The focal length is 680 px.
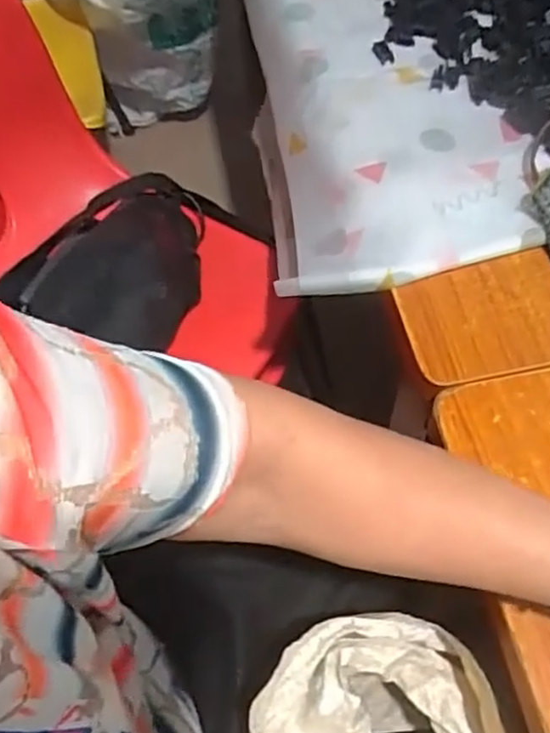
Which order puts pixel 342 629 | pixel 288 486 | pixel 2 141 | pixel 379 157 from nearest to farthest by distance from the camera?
pixel 288 486 → pixel 342 629 → pixel 379 157 → pixel 2 141

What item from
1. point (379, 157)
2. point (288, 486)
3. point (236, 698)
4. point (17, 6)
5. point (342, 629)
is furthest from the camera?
point (17, 6)

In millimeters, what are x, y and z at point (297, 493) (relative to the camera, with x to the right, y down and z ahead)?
(13, 65, 338)

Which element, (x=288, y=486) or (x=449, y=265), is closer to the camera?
(x=288, y=486)

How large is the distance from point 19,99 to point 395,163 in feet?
1.39

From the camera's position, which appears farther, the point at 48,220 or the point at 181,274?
the point at 48,220

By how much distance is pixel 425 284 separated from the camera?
52.5 centimetres

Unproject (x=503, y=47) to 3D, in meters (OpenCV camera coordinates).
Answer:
(0.222, -0.303, 0.657)

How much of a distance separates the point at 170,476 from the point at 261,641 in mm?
289

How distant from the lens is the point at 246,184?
1.56m

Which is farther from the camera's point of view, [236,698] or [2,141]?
[2,141]

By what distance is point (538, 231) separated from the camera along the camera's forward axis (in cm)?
53.8

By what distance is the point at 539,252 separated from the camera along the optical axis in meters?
0.53

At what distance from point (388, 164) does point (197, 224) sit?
10.70 inches

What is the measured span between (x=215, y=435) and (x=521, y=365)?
28.4 cm

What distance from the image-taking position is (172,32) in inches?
44.72

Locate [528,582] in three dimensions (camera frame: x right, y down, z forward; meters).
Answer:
(0.133, 0.113, 0.338)

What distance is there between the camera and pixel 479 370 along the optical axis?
487mm

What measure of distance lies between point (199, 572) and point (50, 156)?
0.54 meters

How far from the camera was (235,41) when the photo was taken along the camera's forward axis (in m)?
1.25

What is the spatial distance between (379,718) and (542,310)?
35.8cm

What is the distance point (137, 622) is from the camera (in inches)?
18.49

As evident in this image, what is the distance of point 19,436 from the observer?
229 millimetres
